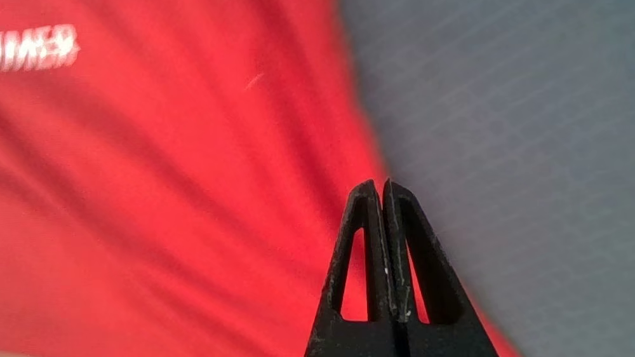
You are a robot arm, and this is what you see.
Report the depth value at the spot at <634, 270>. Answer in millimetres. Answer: It's roughly 151 mm from the lens.
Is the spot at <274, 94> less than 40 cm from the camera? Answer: yes
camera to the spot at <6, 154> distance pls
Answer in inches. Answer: The camera is 8.2 in from the spot at <6, 154>.
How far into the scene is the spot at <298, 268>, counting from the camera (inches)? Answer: 7.7 in or so.
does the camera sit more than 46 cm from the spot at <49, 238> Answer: no
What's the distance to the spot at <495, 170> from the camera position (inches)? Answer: Roughly 6.0 in.
